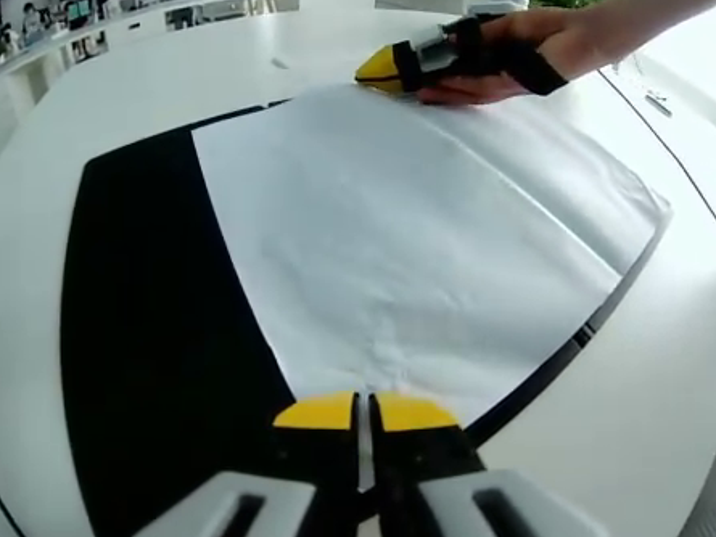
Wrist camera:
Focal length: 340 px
**Would the surface at (330, 373) be farther from the viewpoint than the surface at (592, 214)?**
No.

**Would the surface at (364, 100) be farther from the viewpoint than the surface at (589, 450)?**
Yes.

**Would the surface at (636, 373) be farther from the viewpoint than the surface at (525, 224)?**
No.

**What's the depth to the surface at (480, 335)? Give it in centimetres. Reply in plain English.**
About 15cm.

**If you measured straight from the surface at (636, 373) to the surface at (525, 224) with a ruler, what would you get? Give it in centimetres. Reply in plain English.**
About 12cm apart.

**Distance, the surface at (589, 450) to the surface at (330, 373)? Give it in centimetres. Reply in plain English.**
The distance is about 12cm.

